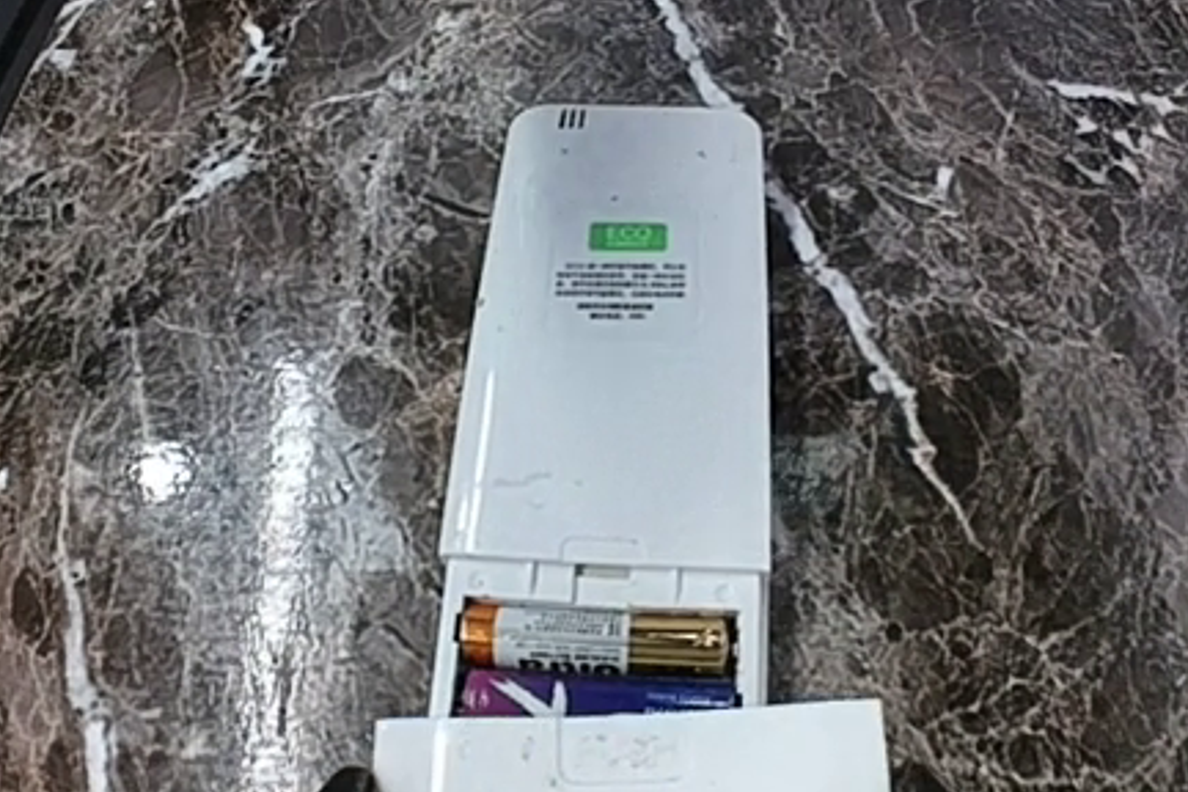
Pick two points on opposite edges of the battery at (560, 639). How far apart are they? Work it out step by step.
Real size ≈ 4.2 cm
Edges: (459, 634), (729, 648)
Size in pixels = sqrt((729 - 459)^2 + (648 - 634)^2) = 270 px
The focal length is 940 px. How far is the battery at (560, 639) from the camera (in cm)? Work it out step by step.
Distance from the camera = focal length * real size / size in pixels = 940 * 4.2 / 270 = 14.6 cm
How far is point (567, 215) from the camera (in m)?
0.183
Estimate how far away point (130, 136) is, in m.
0.228
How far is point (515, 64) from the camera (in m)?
0.234
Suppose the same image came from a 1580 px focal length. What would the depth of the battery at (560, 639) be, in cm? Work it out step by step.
Distance from the camera = focal length * real size / size in pixels = 1580 * 4.2 / 270 = 24.6 cm
